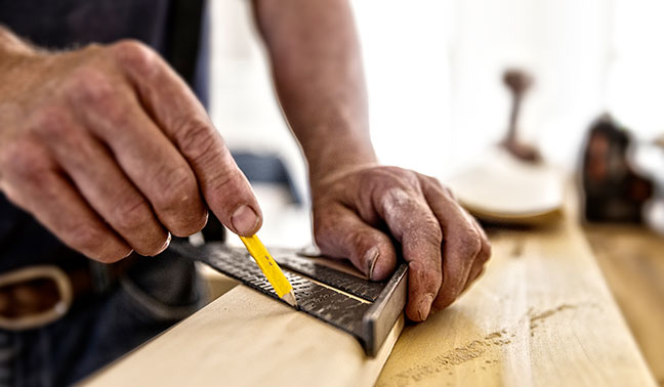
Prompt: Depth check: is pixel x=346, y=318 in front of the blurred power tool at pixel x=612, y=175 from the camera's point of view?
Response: yes

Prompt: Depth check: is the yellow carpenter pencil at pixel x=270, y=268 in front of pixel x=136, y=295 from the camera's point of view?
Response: yes

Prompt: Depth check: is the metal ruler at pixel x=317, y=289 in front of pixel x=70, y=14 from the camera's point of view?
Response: yes

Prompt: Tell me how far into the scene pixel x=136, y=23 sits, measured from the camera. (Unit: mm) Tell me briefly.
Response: Pixel x=136, y=23 is at a depth of 656 mm.

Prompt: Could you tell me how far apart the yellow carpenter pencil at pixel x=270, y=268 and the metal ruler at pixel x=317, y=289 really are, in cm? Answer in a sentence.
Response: The Euclidean distance from the yellow carpenter pencil at pixel x=270, y=268 to the metal ruler at pixel x=317, y=289 measures 3.9 cm.

